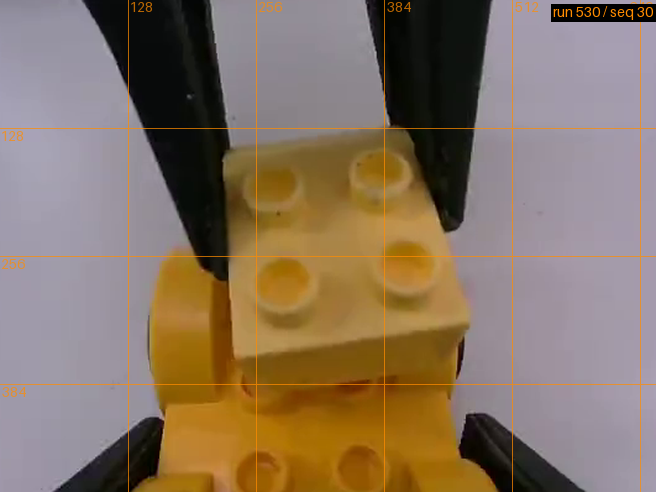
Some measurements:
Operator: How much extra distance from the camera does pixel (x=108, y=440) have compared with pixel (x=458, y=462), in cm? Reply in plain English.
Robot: Looks like 2.9 centimeters.
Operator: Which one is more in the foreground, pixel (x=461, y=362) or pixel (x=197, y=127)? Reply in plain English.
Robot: Pixel (x=197, y=127), it seems.
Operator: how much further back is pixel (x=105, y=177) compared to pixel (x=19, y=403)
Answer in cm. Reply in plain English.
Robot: Looks like 4.6 centimeters.
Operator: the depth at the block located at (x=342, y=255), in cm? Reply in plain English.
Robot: Roughly 7.1 centimeters from the viewpoint.
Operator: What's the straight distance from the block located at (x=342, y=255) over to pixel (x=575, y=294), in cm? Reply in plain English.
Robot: Estimated: 8.1 centimeters.
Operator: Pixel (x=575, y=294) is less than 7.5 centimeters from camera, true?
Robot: no
